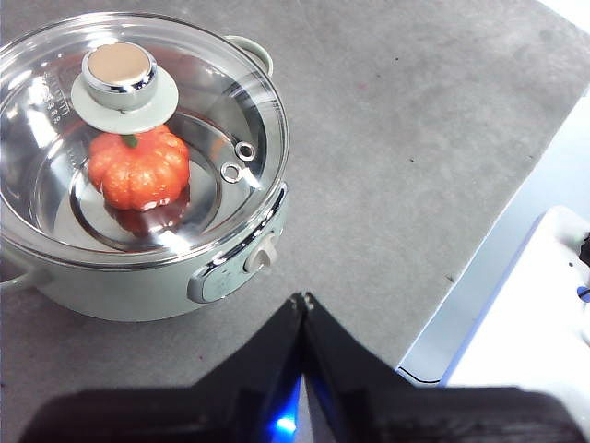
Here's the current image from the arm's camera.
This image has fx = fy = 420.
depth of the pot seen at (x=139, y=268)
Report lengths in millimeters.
279 millimetres
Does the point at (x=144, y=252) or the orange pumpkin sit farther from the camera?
the orange pumpkin
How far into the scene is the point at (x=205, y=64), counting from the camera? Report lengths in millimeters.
394 millimetres
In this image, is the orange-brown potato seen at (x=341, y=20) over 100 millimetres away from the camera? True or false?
The camera can't see the orange-brown potato from here.
